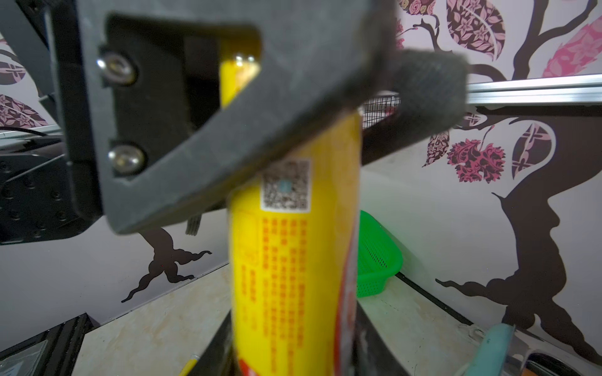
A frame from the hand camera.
Q: How much further from the camera does pixel [518, 347] appear to be than pixel [216, 350]? Tell me briefly.
A: Just about 6.1 in.
Q: Quick one: depth of pixel [386, 358]? Tell me briefly.
A: The depth is 2.4 in.
Q: From the camera's point of view, is pixel [61, 91] more than 4 in away? True or false?
A: False
Q: In this picture, how far from the camera is pixel [59, 200]? Tell me briefly.
A: 5.4 in or so.
Q: whats closer to the camera pixel [538, 171] or pixel [178, 282]
Tell me briefly.
A: Pixel [538, 171] is closest.
Q: What is the direct line distance between pixel [386, 358] and pixel [216, 350]? Tell me briefly.
A: Just about 2.0 in.
